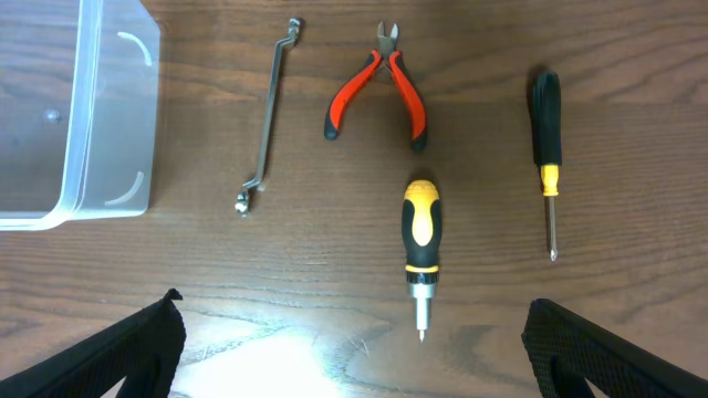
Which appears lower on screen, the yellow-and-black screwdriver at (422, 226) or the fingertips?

the fingertips

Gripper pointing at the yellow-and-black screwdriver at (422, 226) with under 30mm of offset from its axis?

no

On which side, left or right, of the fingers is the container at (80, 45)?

left

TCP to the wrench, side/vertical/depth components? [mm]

left: 55mm, then up: 64mm, then forward: 250mm

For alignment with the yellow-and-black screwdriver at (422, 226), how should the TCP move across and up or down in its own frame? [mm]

right: 50mm, then down: 54mm

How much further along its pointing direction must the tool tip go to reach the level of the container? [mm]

139mm

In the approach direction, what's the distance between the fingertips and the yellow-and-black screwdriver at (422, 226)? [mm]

153mm

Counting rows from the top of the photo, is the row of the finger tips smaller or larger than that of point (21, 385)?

smaller

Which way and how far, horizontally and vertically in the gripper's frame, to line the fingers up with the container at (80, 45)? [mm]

left: 149mm, then up: 66mm

